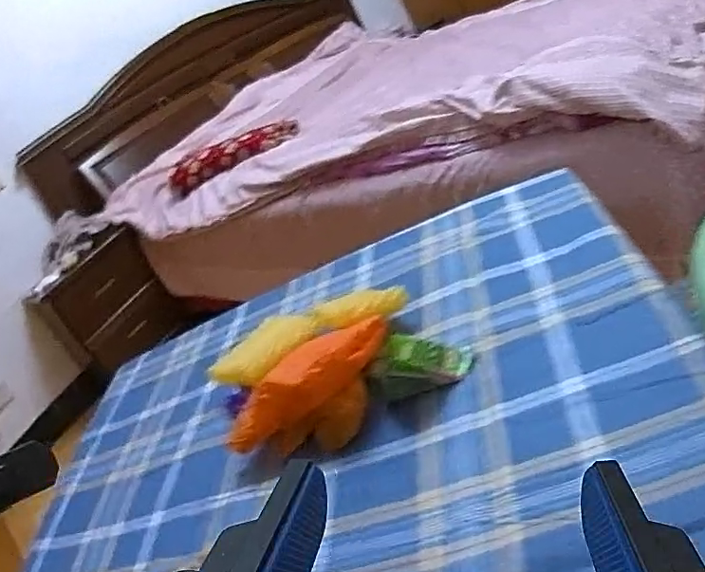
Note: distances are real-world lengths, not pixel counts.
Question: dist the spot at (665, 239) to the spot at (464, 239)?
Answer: 50.7 cm.

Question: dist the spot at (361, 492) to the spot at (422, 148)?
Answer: 90.1 cm.

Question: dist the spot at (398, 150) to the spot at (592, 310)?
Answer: 88.0 cm.

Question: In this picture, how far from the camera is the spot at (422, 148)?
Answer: 111.9 cm.

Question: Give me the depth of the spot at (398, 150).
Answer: 117.1 cm.

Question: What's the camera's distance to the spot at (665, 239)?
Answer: 82.9 cm.

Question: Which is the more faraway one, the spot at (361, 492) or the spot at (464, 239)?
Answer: The spot at (464, 239).

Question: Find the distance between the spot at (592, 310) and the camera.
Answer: 34.2 cm.

